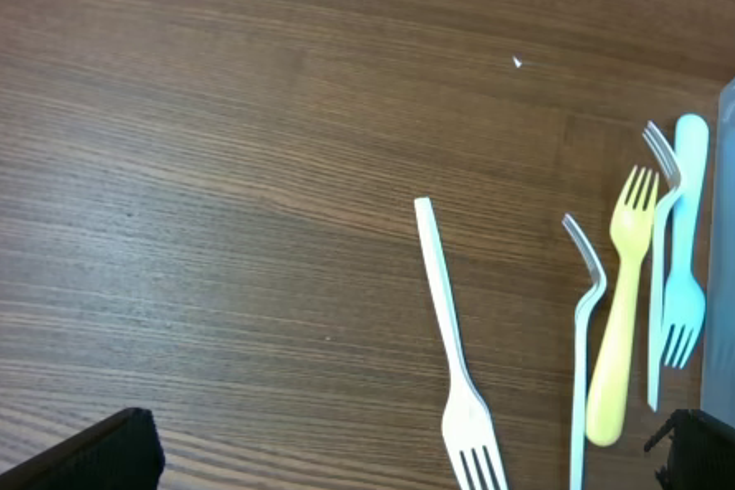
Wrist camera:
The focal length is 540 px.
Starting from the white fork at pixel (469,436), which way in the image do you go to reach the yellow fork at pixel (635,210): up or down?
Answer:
Up
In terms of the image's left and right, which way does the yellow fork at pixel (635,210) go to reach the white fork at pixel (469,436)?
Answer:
Left
